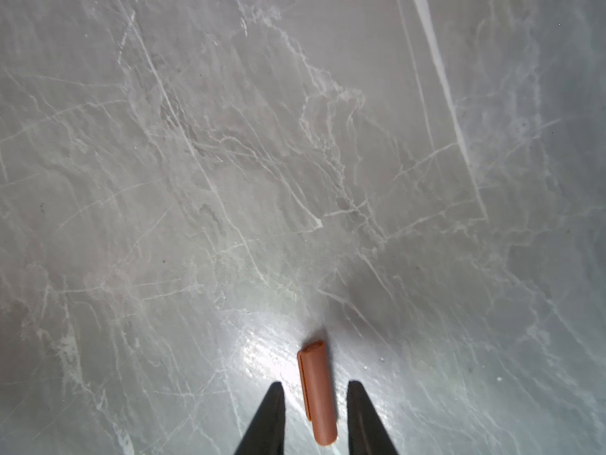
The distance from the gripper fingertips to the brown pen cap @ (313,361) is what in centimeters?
approx. 2.9 centimetres

